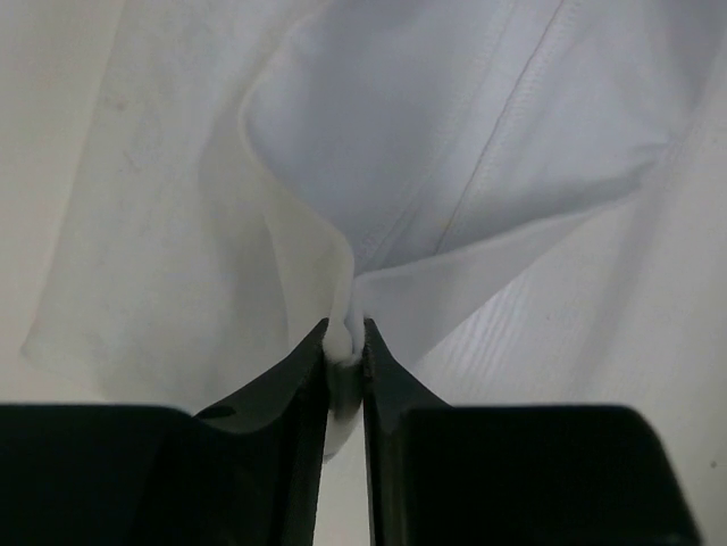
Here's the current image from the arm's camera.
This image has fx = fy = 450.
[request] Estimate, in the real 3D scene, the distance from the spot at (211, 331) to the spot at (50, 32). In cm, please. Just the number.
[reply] 13.5
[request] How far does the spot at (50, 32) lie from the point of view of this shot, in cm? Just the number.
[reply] 17.5
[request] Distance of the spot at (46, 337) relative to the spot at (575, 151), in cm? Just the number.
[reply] 24.9
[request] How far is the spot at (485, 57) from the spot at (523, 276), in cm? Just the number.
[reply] 9.8
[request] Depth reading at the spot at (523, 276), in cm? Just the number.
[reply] 20.8
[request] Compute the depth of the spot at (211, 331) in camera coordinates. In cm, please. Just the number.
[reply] 19.9
